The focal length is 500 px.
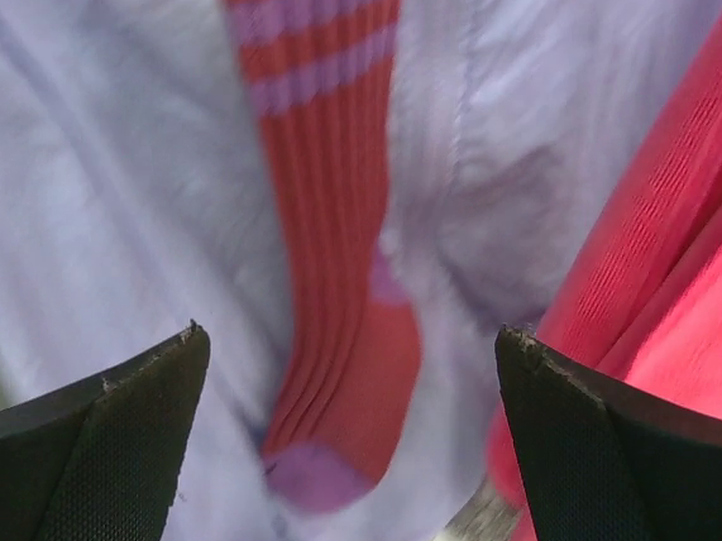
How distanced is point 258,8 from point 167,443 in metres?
0.146

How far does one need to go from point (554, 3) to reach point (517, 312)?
0.187m

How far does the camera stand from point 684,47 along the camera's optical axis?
192mm

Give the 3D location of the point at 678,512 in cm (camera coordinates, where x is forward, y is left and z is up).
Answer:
(6.5, -4.2, -3.2)

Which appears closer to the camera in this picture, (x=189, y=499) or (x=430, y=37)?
(x=430, y=37)

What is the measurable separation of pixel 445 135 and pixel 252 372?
0.516ft

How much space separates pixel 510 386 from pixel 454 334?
206 mm

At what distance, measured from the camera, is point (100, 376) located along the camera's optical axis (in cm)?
10.3

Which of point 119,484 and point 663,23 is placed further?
point 663,23

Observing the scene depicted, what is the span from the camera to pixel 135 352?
0.702ft

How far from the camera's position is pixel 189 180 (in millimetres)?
216

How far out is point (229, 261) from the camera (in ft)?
0.799

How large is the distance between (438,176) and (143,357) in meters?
0.175

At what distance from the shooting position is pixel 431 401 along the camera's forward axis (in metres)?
0.322

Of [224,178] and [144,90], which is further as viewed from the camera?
[224,178]

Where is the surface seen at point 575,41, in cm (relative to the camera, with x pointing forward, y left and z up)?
(20.1, -8.7, 9.3)

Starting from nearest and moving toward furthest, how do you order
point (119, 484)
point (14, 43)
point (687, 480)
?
point (687, 480) < point (119, 484) < point (14, 43)

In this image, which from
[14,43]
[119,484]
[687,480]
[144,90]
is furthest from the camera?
[144,90]

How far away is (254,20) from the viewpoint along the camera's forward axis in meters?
0.177

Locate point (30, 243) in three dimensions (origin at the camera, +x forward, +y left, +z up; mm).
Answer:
(173, 117, 10)

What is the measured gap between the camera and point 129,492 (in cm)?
9.7

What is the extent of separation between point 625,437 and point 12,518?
8.9 centimetres

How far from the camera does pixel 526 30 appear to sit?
7.83 inches
